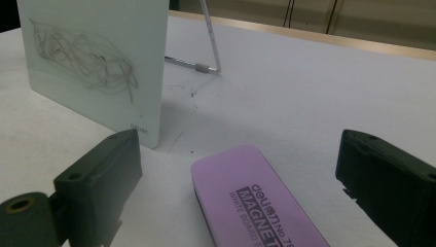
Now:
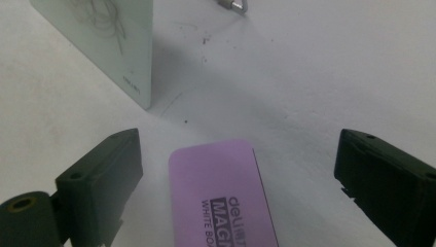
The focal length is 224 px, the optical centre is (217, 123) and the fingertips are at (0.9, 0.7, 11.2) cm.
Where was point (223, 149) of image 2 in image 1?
[235, 153]
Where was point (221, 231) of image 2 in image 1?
[253, 212]
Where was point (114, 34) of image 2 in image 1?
[126, 87]
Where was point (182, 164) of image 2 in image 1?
[204, 169]
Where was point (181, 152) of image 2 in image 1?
[200, 162]
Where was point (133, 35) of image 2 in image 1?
[145, 82]
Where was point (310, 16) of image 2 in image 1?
[269, 70]
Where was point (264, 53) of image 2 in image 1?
[242, 96]
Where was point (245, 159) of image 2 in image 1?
[255, 157]
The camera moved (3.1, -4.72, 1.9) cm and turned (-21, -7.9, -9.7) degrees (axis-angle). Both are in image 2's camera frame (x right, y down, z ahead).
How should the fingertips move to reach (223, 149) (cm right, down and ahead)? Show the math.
In image 1: (235, 153)
Lens distortion: small
Without the rotation = (235, 153) rotated by (21, 7.9, 9.7) degrees = (269, 75)
Shift in y = 75 − 149 = -74 px
Pixels from centre = 75 − 123 = -48 px
Depth = (focal length × move down − pixels from centre × move ahead) ÷ shift = (224 × (-4.72) − (-48) × 1.9) ÷ (-74) = (-1057.28 − (-91.2)) ÷ (-74) = -966.08 ÷ (-74) = 13.1 cm
Right of the camera = (x − centre x) × depth ÷ focal length = (223 − 217) × 13.1 ÷ 224 = 0.4 cm
Down from the camera = (y − centre y) × depth ÷ focal length = (149 − 123) × 13.1 ÷ 224 = 1.5 cm
Offset = (right, down, depth) − fingertips = (0.4, 1.5, 13.1) − (0.9, 0.7, 11.2) = (-0.5, 0.8, 1.9) cm
Is that point where the fingertips would close? no
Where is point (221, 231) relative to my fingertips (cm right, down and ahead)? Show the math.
In image 1: (253, 212)
Lens distortion: small
Without the rotation = (253, 212) rotated by (21, 7.9, 9.7) degrees = (274, 134)
Shift in y = 134 − 231 = -97 px
Pixels from centre = 134 − 123 = 11 px
Depth = (focal length × move down − pixels from centre × move ahead) ÷ shift = (224 × (-4.72) − 11 × 1.9) ÷ (-97) = (-1057.28 − 20.9) ÷ (-97) = -1078.18 ÷ (-97) = 11.1 cm
Right of the camera = (x − centre x) × depth ÷ focal length = (221 − 217) × 11.1 ÷ 224 = 0.2 cm
Down from the camera = (y − centre y) × depth ÷ focal length = (231 − 123) × 11.1 ÷ 224 = 5.4 cm
Offset = (right, down, depth) − fingertips = (0.2, 5.4, 11.1) − (0.9, 0.7, 11.2) = (-0.7, 4.7, -0.1) cm
Is that point where the fingertips would close? no
